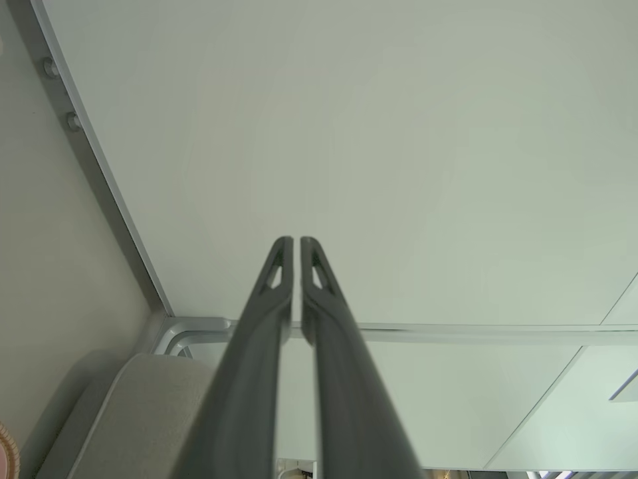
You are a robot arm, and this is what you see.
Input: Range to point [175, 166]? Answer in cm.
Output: 59.9 centimetres
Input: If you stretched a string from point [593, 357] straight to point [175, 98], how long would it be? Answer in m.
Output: 1.227 metres
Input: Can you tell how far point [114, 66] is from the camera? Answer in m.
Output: 0.482 metres
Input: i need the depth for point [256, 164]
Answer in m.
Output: 0.598 metres
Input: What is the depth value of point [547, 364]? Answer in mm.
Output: 989 millimetres
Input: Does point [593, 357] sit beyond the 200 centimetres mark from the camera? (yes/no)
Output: no
